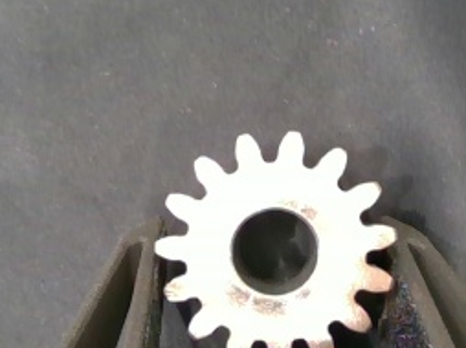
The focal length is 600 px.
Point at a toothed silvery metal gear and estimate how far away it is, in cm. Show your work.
Pixel: (270, 312)
Edges: (250, 137), (298, 340)
Span in the image = √((298 - 250)² + (340 - 137)²) = 209 px
Actual span ≈ 3.8 cm
Depth = focal length · actual span / span in the image = 600 · 3.8 / 209 = 10.9 cm
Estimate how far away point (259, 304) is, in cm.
10.9
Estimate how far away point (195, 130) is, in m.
0.129
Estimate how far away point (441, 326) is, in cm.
9.1
